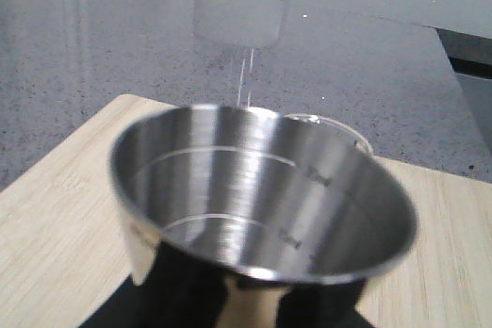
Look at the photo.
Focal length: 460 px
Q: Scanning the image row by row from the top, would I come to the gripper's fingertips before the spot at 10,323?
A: Yes.
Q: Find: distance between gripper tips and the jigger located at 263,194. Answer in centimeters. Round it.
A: 3cm.
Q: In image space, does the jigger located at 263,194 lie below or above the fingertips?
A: Above.
